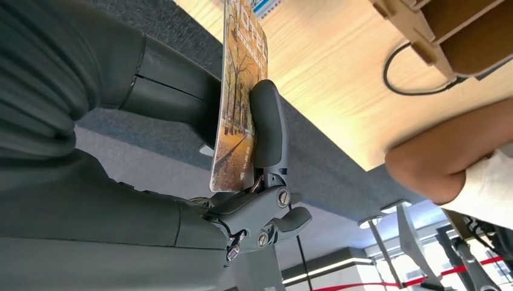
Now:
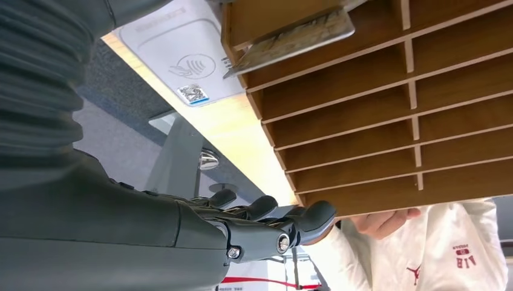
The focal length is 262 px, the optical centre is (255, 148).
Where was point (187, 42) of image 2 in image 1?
out of view
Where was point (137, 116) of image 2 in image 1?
[188, 149]
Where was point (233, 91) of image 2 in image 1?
out of view
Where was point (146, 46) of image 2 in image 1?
out of view
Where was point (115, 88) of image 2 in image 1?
[161, 128]
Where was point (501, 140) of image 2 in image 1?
out of view
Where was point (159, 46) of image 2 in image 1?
out of view
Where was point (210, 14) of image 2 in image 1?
out of view
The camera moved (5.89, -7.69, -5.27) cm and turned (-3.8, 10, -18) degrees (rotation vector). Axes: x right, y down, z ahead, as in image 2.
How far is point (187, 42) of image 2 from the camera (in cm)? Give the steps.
Match in image 1: out of view, so can't triangulate
Estimated depth ~ 18.9 cm
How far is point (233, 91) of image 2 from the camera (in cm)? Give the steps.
Match in image 1: out of view, so can't triangulate
Estimated depth ~ 23.5 cm
